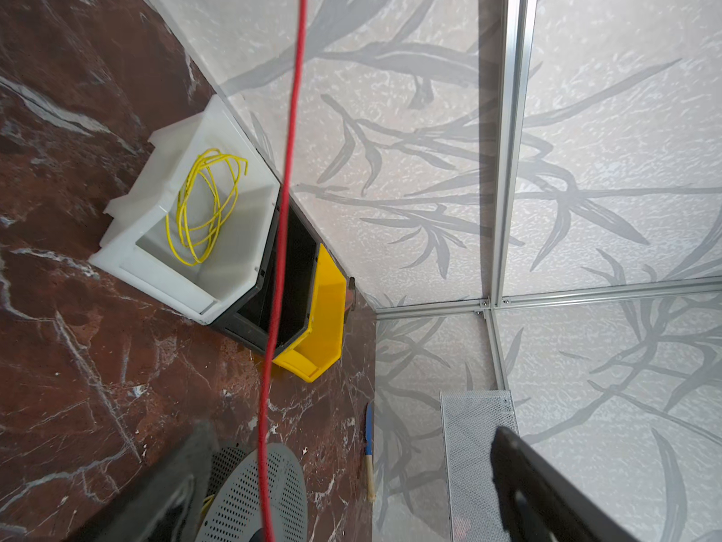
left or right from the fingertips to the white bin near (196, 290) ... Left
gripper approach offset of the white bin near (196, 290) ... 20 centimetres
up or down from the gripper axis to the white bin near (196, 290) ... Down
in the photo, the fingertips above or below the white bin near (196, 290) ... Below
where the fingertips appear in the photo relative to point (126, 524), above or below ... Above
